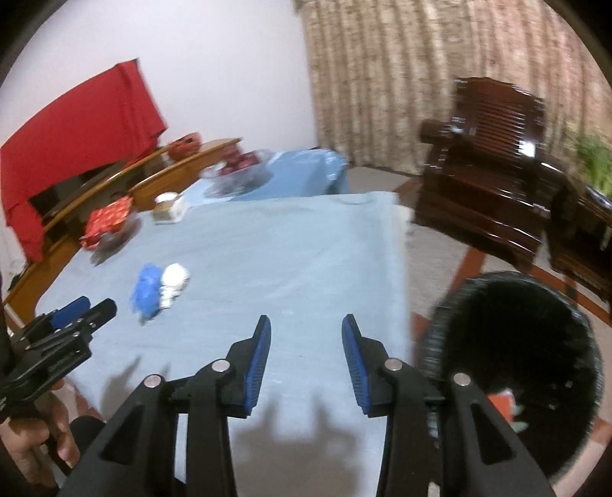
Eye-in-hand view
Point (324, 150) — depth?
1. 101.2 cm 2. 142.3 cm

1

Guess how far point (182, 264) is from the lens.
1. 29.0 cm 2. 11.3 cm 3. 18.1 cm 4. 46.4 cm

4

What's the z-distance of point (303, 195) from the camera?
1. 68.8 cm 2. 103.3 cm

1

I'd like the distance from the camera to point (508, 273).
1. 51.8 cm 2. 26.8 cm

2

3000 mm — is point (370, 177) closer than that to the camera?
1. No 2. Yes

2

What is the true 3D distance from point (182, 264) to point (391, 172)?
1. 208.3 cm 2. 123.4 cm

1

